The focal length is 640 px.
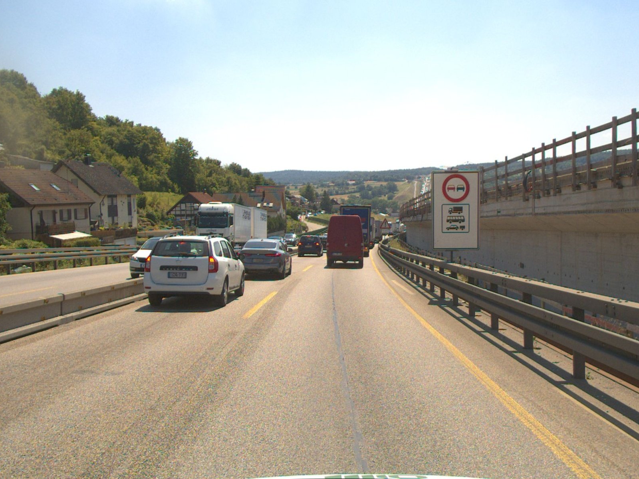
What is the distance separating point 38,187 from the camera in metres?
74.7

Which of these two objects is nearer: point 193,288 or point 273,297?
point 193,288

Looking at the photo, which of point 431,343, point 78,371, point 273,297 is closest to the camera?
point 78,371

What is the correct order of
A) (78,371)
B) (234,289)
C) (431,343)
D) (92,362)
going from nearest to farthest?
(78,371) → (92,362) → (431,343) → (234,289)

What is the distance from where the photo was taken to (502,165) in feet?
88.5

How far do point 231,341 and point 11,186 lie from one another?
224 ft

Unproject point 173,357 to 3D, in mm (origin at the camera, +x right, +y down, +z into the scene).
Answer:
(-1886, 1457, 8389)

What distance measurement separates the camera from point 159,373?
753 centimetres

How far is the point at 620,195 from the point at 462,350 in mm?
9388

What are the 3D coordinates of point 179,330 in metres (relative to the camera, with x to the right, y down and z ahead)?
(-2.37, 1.47, 11.02)

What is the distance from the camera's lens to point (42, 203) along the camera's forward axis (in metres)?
71.4

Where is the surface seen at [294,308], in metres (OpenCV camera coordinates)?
(-0.55, 1.46, 14.28)

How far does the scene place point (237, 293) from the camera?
16.7 m

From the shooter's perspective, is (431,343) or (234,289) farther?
(234,289)

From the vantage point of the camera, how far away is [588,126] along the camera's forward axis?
17.4m

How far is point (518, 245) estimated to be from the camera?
28.8 m

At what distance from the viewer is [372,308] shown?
1444 cm

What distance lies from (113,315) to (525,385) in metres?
8.73

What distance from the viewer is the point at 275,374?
7399 millimetres

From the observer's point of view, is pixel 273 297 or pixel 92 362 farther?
pixel 273 297

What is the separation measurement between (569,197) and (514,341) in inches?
435

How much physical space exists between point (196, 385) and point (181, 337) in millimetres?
3580

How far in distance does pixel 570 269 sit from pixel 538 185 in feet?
9.88
